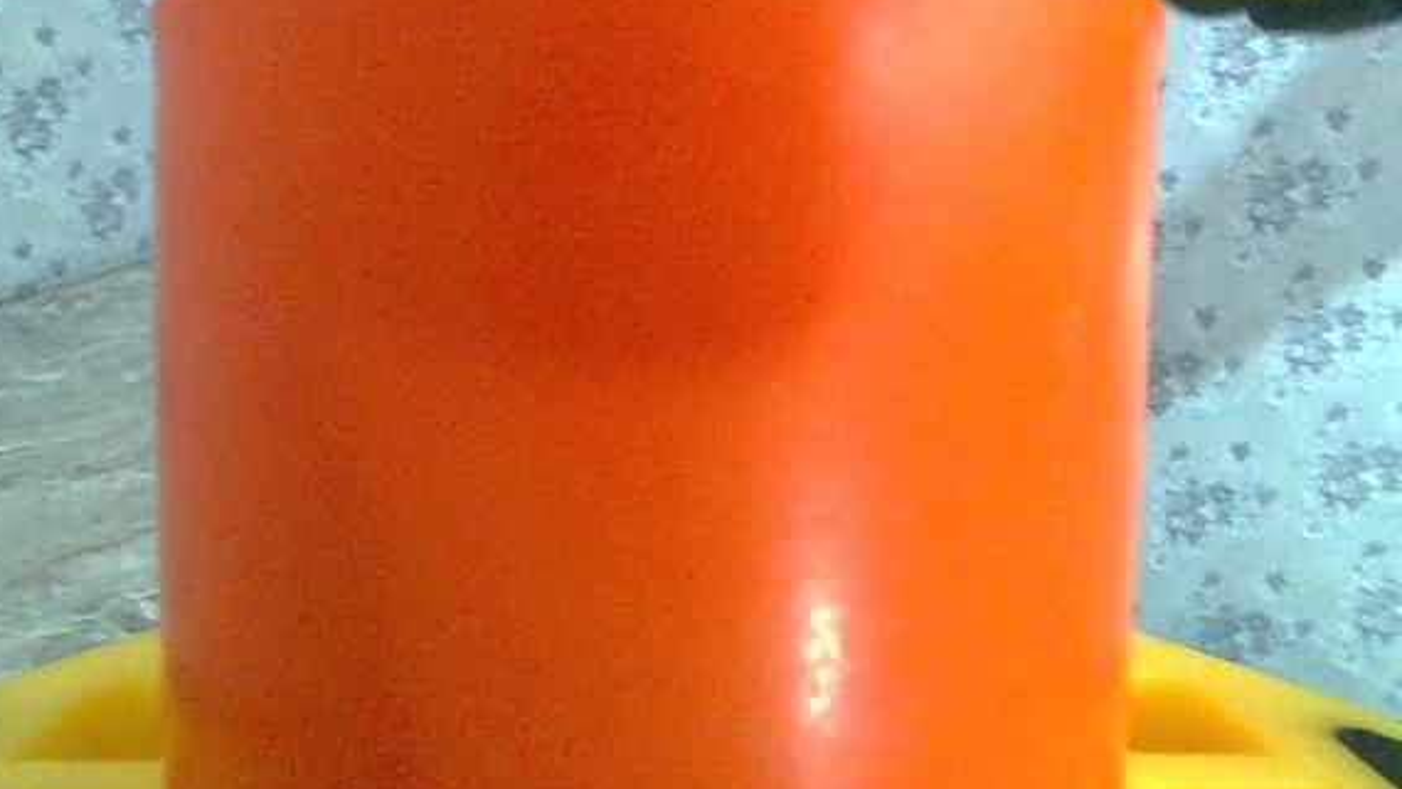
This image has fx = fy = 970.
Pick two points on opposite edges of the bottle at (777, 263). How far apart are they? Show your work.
Physical size ~ 5.4 cm
Endpoints: (158, 263), (1146, 263)
Size in the image = 1146 - 158 = 988 px
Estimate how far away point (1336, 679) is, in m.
0.59
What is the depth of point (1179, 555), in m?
0.61
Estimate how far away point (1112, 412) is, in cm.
5.2
